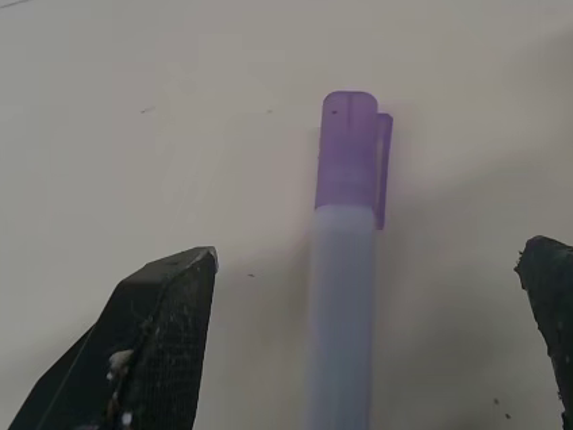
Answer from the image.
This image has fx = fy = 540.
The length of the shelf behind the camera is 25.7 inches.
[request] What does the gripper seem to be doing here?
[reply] Reaching to grasp a marker
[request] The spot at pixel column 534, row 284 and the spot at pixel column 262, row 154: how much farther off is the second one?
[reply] The front-to-back separation from the spot at pixel column 534, row 284 back to the spot at pixel column 262, row 154 is 0.077 m.
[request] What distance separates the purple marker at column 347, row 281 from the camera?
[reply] From the lens, the purple marker at column 347, row 281 is about 0.130 m away.
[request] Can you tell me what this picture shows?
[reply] A capped marker with a purple cap and a pale body lies on a plain whitish surface between the two dark jaws of a gripper.
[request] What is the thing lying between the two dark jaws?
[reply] A marker with a purple cap
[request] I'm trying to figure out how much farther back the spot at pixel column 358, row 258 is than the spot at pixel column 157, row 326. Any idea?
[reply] Compared with the spot at pixel column 157, row 326, the spot at pixel column 358, row 258 is farther from the lens by 0.060 m.
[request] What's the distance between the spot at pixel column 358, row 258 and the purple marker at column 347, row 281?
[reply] The actual distance between the spot at pixel column 358, row 258 and the purple marker at column 347, row 281 is close to 0.006 m.
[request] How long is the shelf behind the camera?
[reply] 25.7 inches
